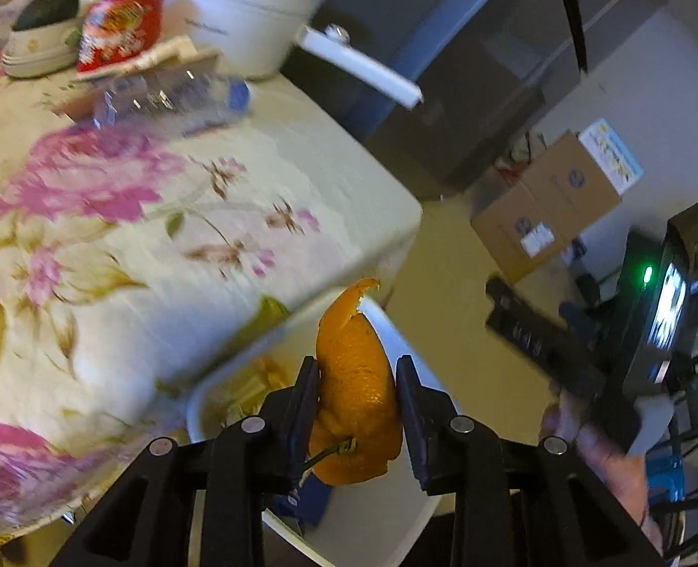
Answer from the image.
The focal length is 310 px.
Q: How far off is the white bin at (405, 521) from whoever took this picture?
A: 9.0 inches
Q: depth of pixel (455, 213)
A: 47.1 inches
Q: Say whether pixel (536, 406) is located less than 70 inches from the camera that shot this. (yes/no)
A: yes
Q: Which of the two, the bottle at (171, 96) or pixel (264, 107), is further from the camera?
A: pixel (264, 107)
Q: Estimate depth: pixel (450, 69).
A: 16.9 inches
Q: Please determine how far apart the white bin at (405, 521) and the bottle at (171, 96) are.
A: 17.8 inches
Q: Along the viewing direction, how far away is pixel (151, 290)?
A: 6.4 inches
